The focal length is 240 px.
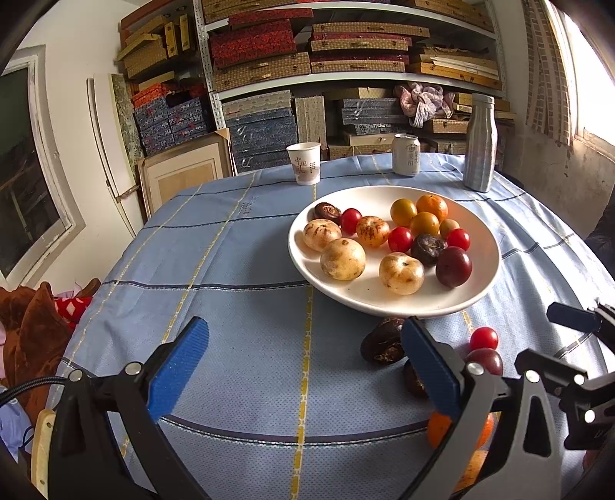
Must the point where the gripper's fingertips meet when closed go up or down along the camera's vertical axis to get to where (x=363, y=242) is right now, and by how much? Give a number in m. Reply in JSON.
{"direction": "up", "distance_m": 0.048}

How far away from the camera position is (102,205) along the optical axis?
0.96m

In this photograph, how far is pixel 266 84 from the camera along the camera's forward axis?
1.02 m

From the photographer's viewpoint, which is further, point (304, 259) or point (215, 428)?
point (304, 259)

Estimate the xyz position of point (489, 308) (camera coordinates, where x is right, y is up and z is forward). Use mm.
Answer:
(194, -57, 187)

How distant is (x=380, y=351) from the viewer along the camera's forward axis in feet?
0.51

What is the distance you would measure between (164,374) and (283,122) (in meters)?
1.36

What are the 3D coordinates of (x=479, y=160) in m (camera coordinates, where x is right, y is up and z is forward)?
(0.363, 0.191, 0.360)

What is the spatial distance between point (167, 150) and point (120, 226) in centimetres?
55.1

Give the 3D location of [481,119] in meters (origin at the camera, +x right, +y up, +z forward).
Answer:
(0.352, 0.265, 0.312)

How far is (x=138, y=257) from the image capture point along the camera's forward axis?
0.34 metres

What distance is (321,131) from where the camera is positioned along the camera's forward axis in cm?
123.4

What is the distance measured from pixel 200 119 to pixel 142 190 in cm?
58.1

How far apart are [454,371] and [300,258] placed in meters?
0.20

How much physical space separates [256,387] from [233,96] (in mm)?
1373

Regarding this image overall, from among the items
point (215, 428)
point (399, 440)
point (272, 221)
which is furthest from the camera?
point (272, 221)

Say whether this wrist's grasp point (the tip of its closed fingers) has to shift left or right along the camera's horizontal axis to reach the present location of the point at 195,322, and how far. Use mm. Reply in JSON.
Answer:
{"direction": "left", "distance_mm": 51}

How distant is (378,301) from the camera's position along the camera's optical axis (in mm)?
211

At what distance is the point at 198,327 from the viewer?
100 millimetres

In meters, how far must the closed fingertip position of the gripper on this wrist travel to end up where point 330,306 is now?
0.10

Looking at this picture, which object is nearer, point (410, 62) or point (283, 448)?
point (283, 448)

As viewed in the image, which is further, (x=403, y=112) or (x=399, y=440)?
(x=403, y=112)

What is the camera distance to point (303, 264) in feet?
0.80

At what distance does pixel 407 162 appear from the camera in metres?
0.45

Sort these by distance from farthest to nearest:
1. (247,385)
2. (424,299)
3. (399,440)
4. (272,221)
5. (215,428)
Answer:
1. (272,221)
2. (424,299)
3. (247,385)
4. (215,428)
5. (399,440)

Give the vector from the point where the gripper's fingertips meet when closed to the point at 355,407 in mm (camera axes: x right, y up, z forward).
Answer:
(38, -79, 15)

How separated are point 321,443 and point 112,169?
1584 mm
